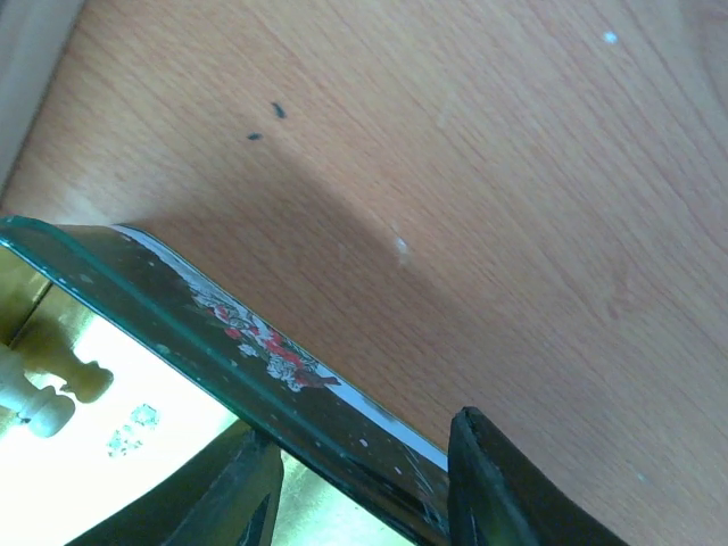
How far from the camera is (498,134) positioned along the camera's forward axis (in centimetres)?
12.8

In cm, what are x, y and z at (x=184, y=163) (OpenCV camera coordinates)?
(-5.1, -3.1, 12.6)

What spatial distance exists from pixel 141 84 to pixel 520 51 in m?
0.107

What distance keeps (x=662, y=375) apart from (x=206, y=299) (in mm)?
138

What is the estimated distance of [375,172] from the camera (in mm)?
128

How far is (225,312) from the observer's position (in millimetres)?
114

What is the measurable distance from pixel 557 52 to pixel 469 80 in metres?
0.027

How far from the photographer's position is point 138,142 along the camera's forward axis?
0.409ft

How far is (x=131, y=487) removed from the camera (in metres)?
0.133

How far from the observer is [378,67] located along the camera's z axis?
12.4 centimetres

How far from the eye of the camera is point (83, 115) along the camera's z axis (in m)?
0.123

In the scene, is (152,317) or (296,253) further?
(296,253)

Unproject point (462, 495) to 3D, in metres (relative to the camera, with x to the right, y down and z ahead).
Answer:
(0.018, 0.041, 0.082)

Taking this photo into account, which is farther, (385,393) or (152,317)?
(385,393)

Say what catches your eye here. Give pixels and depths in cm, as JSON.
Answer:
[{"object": "tin", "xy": [250, 341], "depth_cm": 10.7}, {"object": "table", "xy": [455, 148], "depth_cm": 12.8}]

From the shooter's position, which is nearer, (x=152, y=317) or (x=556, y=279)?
(x=152, y=317)

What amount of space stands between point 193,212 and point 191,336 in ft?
0.172

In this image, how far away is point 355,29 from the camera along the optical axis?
123mm
